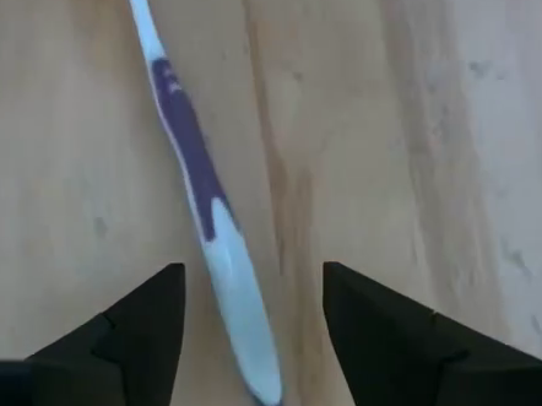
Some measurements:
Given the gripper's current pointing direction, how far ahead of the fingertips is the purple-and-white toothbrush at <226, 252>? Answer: 0.6 cm
